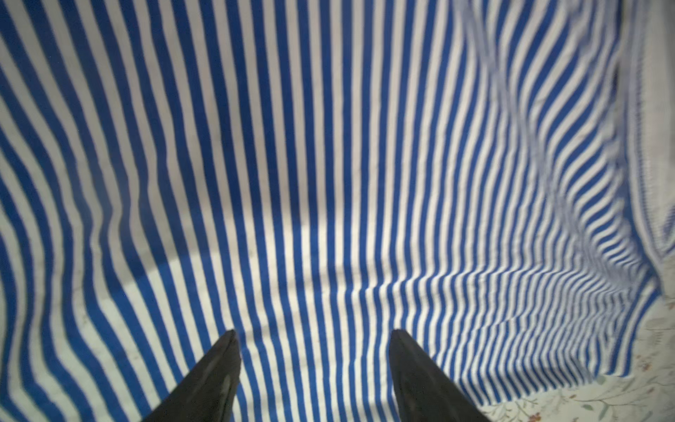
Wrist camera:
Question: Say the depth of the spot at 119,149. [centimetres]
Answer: The estimated depth of the spot at 119,149 from the camera is 10.1 centimetres.

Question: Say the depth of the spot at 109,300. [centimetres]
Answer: The estimated depth of the spot at 109,300 from the camera is 11.8 centimetres.

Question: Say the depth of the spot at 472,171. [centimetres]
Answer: The estimated depth of the spot at 472,171 from the camera is 14.3 centimetres.

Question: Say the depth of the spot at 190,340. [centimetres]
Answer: The estimated depth of the spot at 190,340 from the camera is 13.4 centimetres.

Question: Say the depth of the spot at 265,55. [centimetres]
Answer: The estimated depth of the spot at 265,55 from the camera is 10.3 centimetres.

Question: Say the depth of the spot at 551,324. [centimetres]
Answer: The estimated depth of the spot at 551,324 from the camera is 20.3 centimetres.

